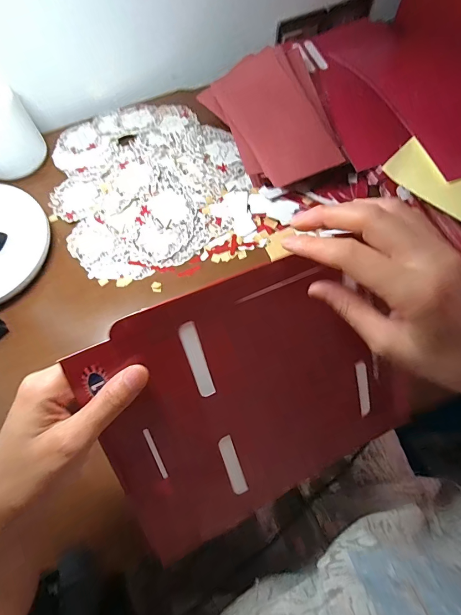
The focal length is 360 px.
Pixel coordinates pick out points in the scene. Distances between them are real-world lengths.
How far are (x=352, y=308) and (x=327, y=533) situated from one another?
0.32 meters

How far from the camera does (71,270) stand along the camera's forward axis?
0.42 metres

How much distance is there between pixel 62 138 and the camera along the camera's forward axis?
1.618 ft

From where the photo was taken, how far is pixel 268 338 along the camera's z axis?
27.3 cm

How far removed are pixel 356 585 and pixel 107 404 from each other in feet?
0.77

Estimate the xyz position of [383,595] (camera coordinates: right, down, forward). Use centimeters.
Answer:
(10.9, 20.6, 25.4)

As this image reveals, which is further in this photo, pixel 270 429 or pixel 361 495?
pixel 361 495

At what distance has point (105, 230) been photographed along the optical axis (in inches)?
17.07

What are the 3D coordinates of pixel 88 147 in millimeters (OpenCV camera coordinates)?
(-192, -218, 483)

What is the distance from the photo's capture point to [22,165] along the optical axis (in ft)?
1.51

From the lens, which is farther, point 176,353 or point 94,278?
point 94,278

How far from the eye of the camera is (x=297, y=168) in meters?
0.41

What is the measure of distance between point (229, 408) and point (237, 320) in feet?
0.21

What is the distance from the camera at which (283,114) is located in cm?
43.9

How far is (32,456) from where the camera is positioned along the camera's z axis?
0.19 metres

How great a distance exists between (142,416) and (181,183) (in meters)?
0.31

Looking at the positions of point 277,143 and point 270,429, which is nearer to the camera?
point 270,429

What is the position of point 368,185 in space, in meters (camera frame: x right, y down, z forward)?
(0.178, -0.156, 0.458)

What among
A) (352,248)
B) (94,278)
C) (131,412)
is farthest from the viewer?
(94,278)

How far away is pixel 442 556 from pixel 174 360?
387 millimetres

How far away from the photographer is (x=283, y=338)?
10.95 inches

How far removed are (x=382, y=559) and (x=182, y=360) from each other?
24.1 centimetres

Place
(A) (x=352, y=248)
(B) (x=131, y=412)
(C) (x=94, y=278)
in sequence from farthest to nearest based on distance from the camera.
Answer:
(C) (x=94, y=278)
(B) (x=131, y=412)
(A) (x=352, y=248)
